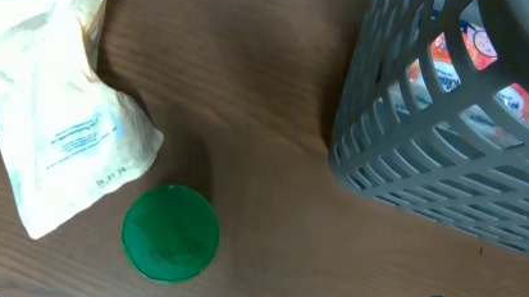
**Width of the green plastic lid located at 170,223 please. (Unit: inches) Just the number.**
2.5

